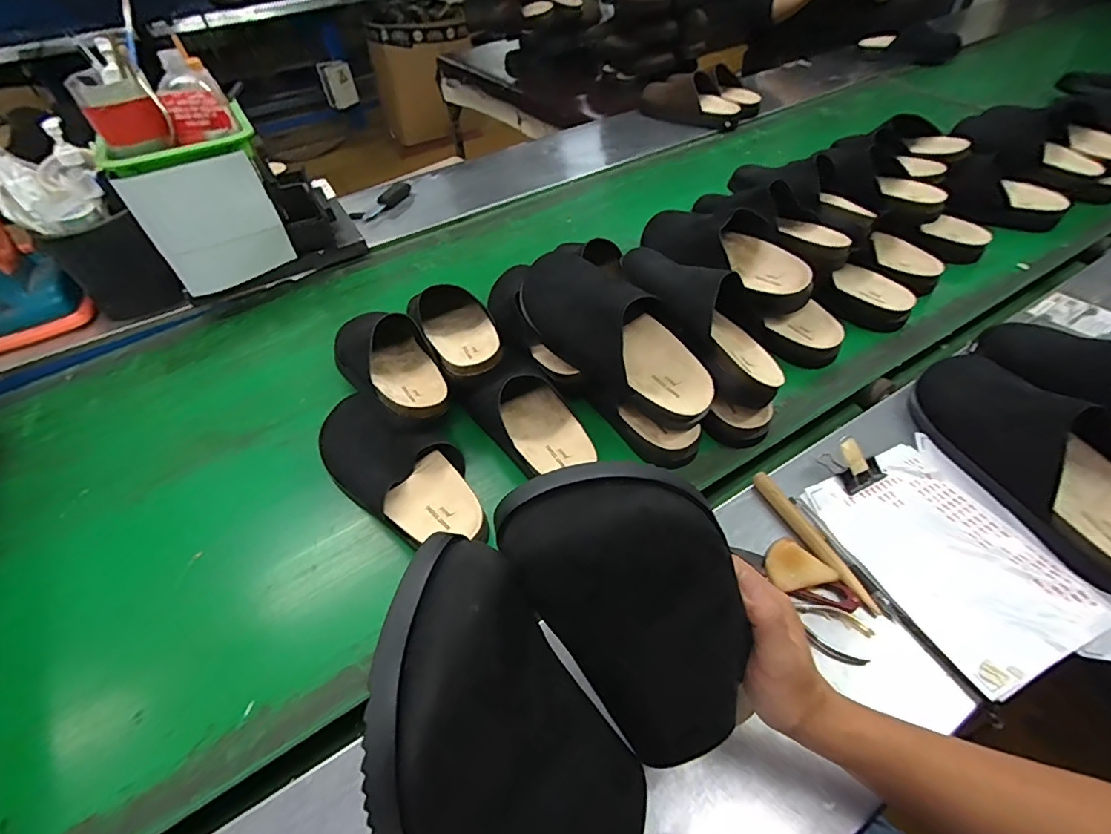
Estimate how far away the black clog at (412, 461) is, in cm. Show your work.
Edge pixels: (327, 417), (488, 537)
Physical size ≈ 22.9 cm
Size in pixels = sqrt((488 - 327)^2 + (537 - 417)^2) = 201 px
Focal length ≈ 500 px
Distance from the camera = focal length * physical size / size in pixels = 500 * 22.9 / 201 = 57.0 cm
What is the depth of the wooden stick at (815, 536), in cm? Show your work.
Edge pixels: (755, 476), (881, 614)
Physical size ≈ 18.3 cm
Size in pixels = sqrt((881 - 755)^2 + (614 - 476)^2) = 187 px
Distance from the camera = focal length * physical size / size in pixels = 500 * 18.3 / 187 = 48.9 cm
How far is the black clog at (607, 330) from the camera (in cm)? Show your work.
Edge pixels: (522, 284), (714, 392)
Physical size ≈ 26.1 cm
Size in pixels = sqrt((714 - 522)^2 + (392 - 284)^2) = 220 px
Distance from the camera = focal length * physical size / size in pixels = 500 * 26.1 / 220 = 59.3 cm
